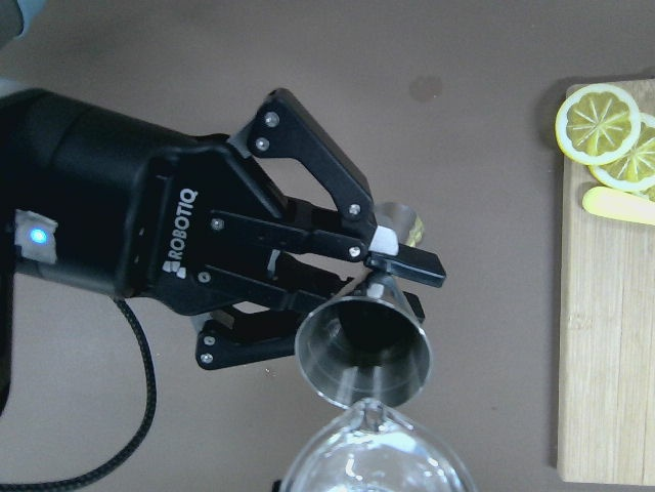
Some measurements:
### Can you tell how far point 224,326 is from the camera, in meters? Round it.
0.20

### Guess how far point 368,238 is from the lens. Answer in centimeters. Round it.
18

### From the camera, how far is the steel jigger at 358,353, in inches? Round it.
7

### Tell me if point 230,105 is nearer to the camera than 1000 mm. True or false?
true

